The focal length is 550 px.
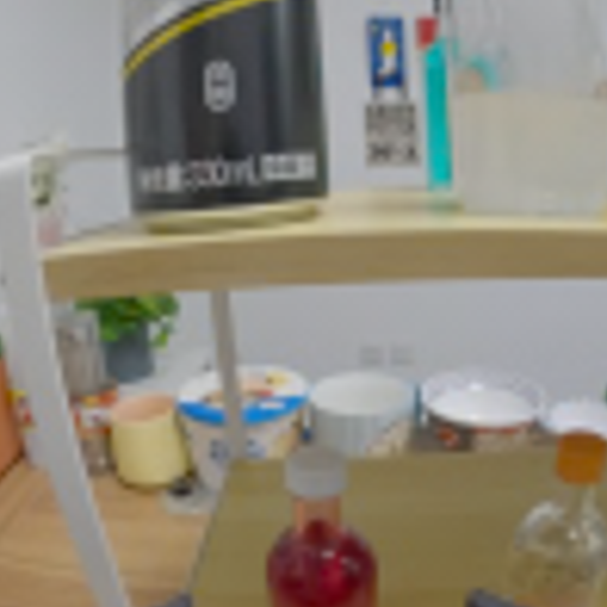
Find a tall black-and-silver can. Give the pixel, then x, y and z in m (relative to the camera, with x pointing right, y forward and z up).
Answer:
(219, 3), at (-0.020, 0.112, 0.071)

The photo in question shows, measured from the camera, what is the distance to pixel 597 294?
6.298 feet

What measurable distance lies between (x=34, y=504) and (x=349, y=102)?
165.7 cm

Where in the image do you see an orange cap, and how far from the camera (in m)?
(579, 461), 0.150 m

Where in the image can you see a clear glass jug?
[510,34]

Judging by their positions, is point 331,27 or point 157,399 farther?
point 331,27

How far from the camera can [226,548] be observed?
259mm

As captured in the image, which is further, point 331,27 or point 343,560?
point 331,27

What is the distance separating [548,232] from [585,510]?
10.4 cm

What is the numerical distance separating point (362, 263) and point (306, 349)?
1959 mm

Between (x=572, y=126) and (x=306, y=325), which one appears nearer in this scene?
(x=572, y=126)

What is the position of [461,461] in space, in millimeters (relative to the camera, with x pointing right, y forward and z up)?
(101, 326, -101)

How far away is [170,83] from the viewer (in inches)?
4.62

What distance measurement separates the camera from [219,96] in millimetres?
117

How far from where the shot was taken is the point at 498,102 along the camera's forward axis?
0.12 metres

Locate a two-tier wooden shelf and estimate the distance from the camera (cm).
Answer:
[461,257], 11.1 cm

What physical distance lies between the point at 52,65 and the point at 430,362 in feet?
5.57

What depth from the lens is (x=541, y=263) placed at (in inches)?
4.33

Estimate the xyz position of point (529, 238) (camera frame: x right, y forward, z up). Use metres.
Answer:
(0.048, 0.109, 0.015)

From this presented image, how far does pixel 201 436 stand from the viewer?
545mm

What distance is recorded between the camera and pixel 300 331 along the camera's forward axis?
6.714 feet
